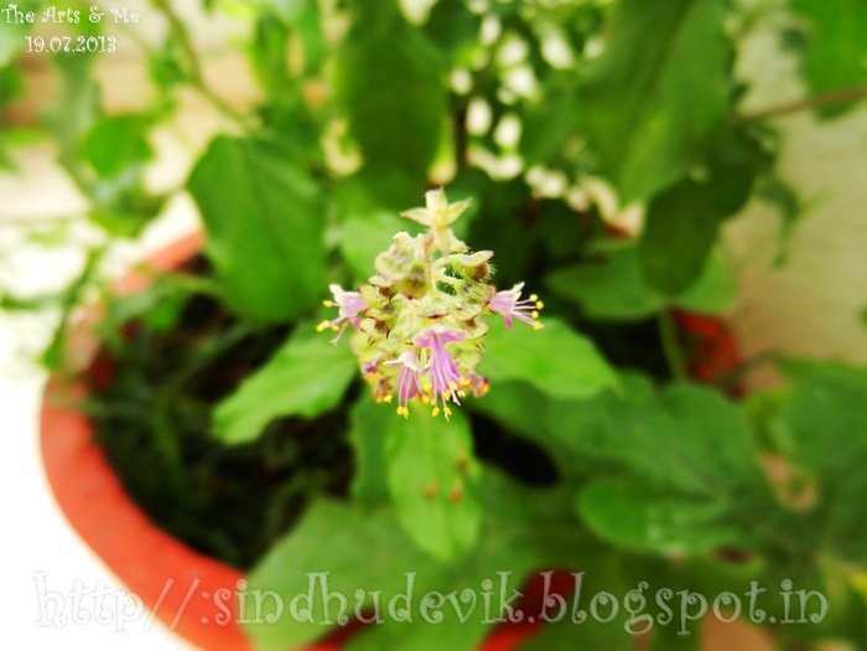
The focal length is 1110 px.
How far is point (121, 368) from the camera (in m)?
0.25
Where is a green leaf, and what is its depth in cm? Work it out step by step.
Location: (674, 473)
Endpoints: (557, 420), (783, 530)
Size in the image = √((783 - 557)² + (530 - 420)²) = 251 px
Real size ≈ 4.7 cm
Distance from the camera = focal length · real size / size in the image = 1110 · 4.7 / 251 = 20.8 cm
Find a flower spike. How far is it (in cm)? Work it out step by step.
Location: (426, 313)
Endpoints: (399, 414), (461, 201)
Size in the image = √((461 - 399)² + (414 - 201)²) = 222 px
Real size ≈ 2.7 cm
Distance from the camera = focal length · real size / size in the image = 1110 · 2.7 / 222 = 13.5 cm
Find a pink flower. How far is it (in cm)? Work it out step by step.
Location: (441, 365)
Endpoints: (436, 325), (447, 417)
Size in the image = √((447 - 436)² + (417 - 325)²) = 93 px
Real size ≈ 1.2 cm
Distance from the camera = focal length · real size / size in the image = 1110 · 1.2 / 93 = 14.3 cm
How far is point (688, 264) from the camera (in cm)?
19.5
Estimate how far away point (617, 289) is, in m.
0.22
